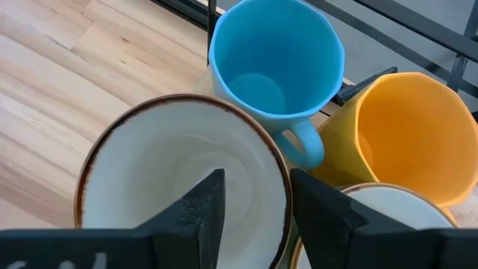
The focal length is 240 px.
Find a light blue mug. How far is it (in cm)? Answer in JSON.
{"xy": [272, 68], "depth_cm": 22.6}
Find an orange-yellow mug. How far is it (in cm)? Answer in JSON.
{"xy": [418, 127], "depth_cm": 18.1}
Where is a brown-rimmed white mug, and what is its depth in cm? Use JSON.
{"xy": [175, 175], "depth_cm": 11.9}
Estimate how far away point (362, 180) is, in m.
0.151
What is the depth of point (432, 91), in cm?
16.3
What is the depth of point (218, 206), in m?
0.083
